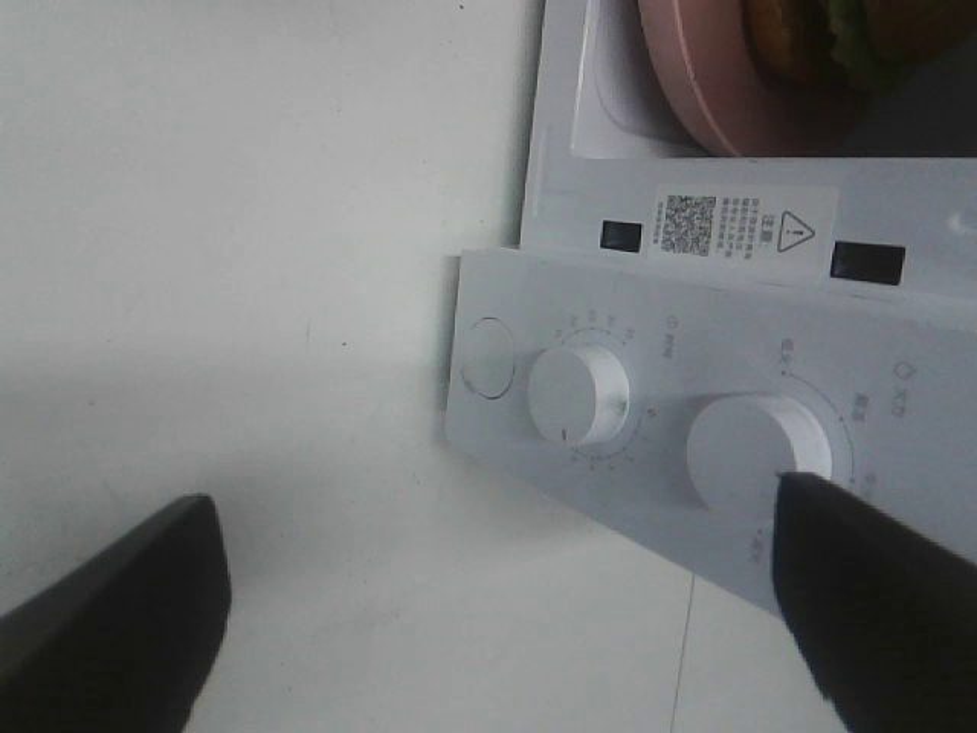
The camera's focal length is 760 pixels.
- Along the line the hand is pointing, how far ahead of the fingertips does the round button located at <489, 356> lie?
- 0.193 m
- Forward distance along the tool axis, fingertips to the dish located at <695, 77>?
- 0.234 m
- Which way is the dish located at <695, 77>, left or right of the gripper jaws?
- right
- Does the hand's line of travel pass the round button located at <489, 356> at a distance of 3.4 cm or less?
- no
